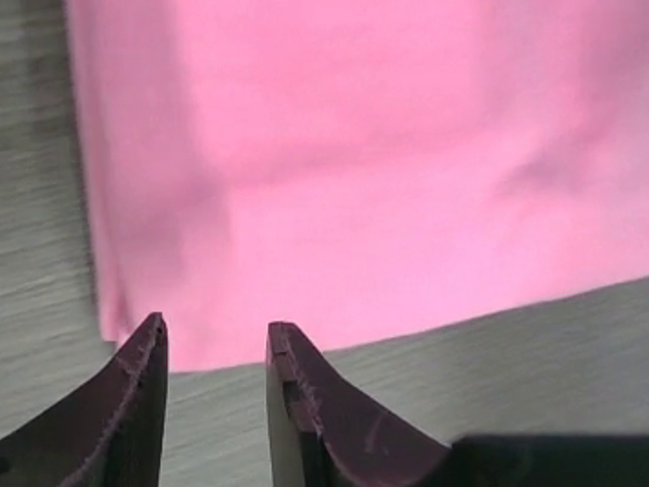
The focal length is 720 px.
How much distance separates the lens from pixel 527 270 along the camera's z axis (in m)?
0.246

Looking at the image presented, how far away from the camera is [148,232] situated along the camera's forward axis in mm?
193

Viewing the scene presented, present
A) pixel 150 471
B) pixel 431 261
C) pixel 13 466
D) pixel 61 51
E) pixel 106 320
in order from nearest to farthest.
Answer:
pixel 13 466, pixel 150 471, pixel 61 51, pixel 106 320, pixel 431 261

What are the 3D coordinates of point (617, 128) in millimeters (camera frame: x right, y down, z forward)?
(92, -36, 239)

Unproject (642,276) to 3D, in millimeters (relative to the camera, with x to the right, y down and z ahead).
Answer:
(115, 12, 276)

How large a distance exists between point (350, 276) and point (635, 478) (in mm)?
186

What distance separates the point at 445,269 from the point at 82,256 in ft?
0.369

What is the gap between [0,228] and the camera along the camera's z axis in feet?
0.604

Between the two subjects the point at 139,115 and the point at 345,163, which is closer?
the point at 139,115

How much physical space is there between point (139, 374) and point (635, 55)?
193 millimetres

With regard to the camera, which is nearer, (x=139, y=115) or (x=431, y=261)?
(x=139, y=115)

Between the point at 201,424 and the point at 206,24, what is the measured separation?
13.0 centimetres

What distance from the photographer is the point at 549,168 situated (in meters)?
0.232

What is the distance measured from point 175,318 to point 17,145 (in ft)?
0.211

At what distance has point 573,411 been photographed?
0.313 m

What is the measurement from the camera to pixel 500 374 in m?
0.286

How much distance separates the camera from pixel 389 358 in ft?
0.850

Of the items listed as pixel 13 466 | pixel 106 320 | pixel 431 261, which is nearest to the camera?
pixel 13 466

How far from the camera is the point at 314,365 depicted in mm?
115

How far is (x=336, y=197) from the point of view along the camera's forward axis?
21.1 cm

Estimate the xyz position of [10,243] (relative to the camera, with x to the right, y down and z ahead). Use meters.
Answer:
(-0.086, 0.000, 0.187)

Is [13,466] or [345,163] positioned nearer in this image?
[13,466]

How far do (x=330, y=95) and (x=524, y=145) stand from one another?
6.5 centimetres
